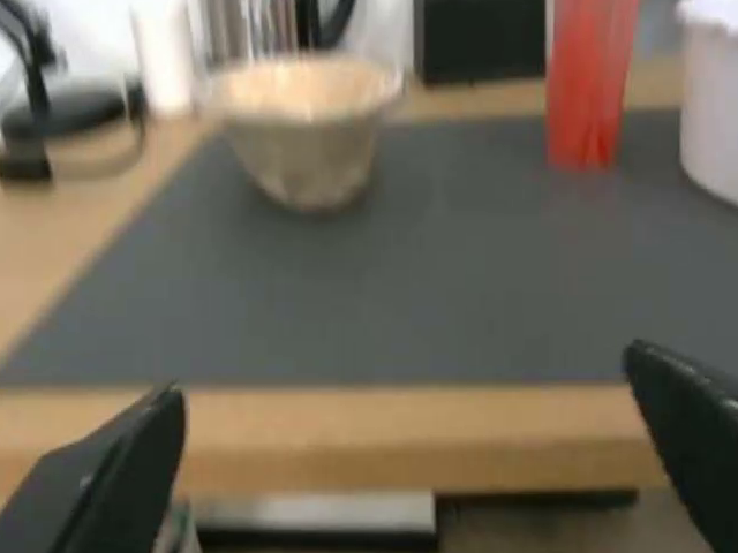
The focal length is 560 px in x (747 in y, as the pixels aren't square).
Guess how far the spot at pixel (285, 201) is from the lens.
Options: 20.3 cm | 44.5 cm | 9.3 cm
44.5 cm
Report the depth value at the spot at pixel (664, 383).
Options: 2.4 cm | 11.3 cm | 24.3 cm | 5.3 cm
11.3 cm
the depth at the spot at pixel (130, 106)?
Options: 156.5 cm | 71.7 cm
71.7 cm
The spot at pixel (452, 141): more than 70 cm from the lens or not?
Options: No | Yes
No
